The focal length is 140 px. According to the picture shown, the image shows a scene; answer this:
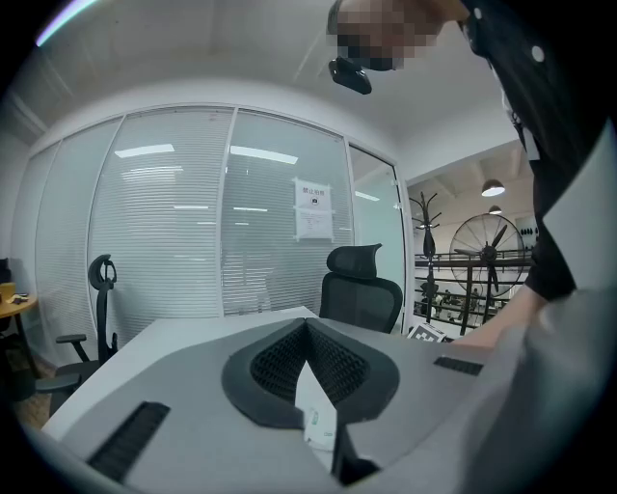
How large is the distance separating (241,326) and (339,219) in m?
1.057

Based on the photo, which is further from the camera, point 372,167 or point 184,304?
point 372,167

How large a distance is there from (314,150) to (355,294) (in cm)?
121.1

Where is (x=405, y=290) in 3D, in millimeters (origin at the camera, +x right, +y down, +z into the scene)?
(1295, 586, 1645)

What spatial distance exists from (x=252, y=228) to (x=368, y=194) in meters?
1.234

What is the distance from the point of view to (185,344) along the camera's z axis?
450 mm

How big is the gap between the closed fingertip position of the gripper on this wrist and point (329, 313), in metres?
0.739

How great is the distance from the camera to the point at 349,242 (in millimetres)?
1243

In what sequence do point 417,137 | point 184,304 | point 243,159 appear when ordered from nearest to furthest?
point 184,304, point 243,159, point 417,137

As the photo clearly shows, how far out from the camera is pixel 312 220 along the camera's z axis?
1.093 meters

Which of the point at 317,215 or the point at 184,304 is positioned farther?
the point at 317,215

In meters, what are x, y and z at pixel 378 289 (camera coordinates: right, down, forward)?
(0.290, 0.176, 0.537)

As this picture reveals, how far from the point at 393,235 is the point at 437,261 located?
0.584 meters

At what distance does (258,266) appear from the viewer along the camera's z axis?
36.26 inches

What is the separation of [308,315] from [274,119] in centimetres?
157.4

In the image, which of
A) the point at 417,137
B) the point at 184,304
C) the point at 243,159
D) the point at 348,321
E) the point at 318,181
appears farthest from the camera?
the point at 417,137

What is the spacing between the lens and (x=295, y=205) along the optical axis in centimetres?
104.5

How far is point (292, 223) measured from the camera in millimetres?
1032

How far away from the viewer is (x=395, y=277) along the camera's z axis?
1604 millimetres

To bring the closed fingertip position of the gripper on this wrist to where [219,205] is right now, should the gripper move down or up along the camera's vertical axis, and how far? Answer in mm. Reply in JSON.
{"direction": "up", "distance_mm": 316}

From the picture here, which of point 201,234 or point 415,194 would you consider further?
point 415,194

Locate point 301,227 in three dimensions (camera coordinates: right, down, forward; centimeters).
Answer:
(-3.7, -13.9, 105.2)

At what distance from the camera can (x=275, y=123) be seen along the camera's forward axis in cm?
101.8

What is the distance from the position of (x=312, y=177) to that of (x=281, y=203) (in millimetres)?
371

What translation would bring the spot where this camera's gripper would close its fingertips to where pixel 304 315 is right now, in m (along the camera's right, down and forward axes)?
(-0.021, 0.378, 0.737)

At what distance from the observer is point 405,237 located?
5.480 ft

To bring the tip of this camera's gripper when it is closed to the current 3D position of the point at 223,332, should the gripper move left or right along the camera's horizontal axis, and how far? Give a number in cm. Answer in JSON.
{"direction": "left", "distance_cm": 42.4}
